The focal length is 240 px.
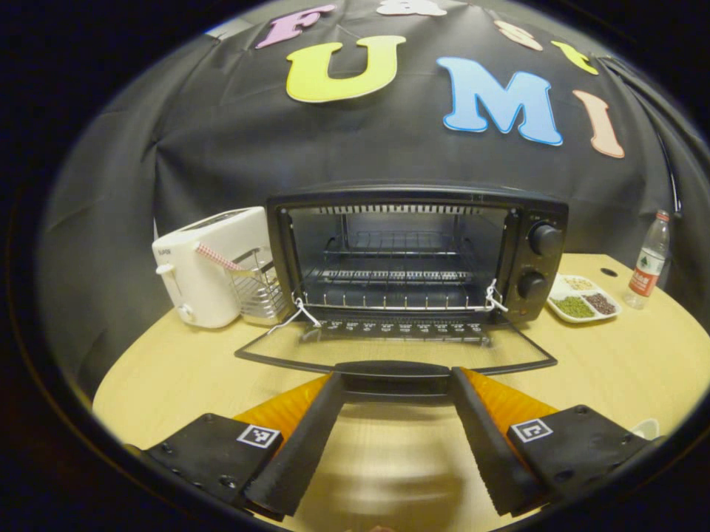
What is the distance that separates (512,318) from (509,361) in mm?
72

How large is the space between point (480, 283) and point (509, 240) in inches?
4.03

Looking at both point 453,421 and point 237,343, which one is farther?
point 237,343

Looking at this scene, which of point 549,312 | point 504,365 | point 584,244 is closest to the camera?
point 504,365

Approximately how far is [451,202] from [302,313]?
250 mm

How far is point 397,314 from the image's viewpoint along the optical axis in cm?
30.9

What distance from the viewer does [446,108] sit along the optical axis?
422mm

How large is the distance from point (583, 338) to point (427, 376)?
0.936 ft

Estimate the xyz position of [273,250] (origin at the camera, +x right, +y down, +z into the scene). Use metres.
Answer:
(-0.104, -0.022, 0.285)

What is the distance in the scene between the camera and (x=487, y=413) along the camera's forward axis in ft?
0.245

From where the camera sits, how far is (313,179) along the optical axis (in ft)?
1.816

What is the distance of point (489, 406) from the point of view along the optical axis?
81 mm

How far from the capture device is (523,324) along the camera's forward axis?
26.8 centimetres

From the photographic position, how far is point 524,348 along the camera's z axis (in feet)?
0.737

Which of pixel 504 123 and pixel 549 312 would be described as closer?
pixel 549 312

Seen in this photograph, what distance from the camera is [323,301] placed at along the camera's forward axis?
339mm

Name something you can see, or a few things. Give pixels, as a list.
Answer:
- lowered door handle [394,369]

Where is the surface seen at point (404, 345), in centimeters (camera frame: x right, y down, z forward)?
(6.1, 11.4, 27.8)
